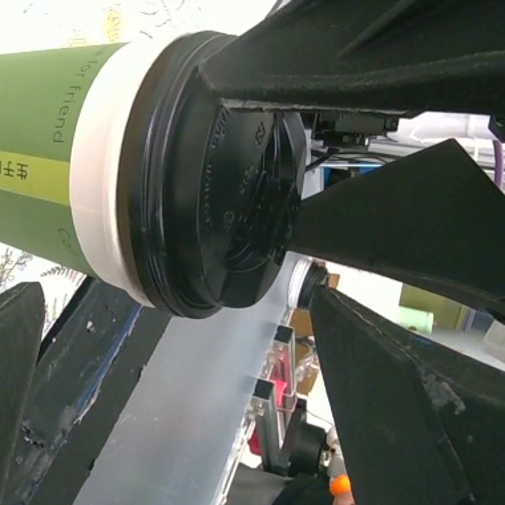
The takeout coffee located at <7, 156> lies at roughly 0.151 metres from the camera.
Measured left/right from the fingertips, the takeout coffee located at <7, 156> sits 0.049 metres to the left.
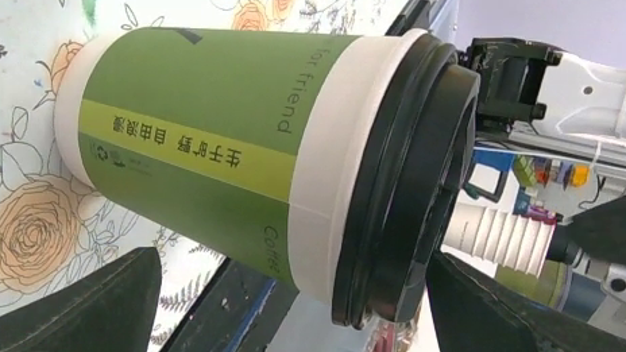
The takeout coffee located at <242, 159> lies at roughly 0.136 metres from the camera.
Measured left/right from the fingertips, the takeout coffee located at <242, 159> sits 0.013 metres to the left.
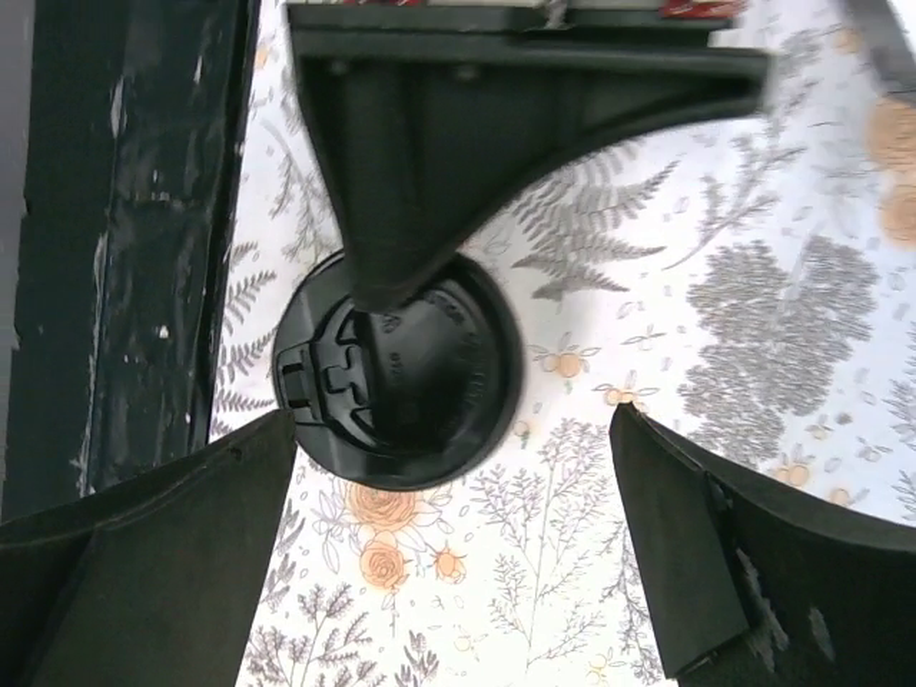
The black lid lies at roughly 0.184 metres from the camera.
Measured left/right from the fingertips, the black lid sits 0.020 metres to the left.
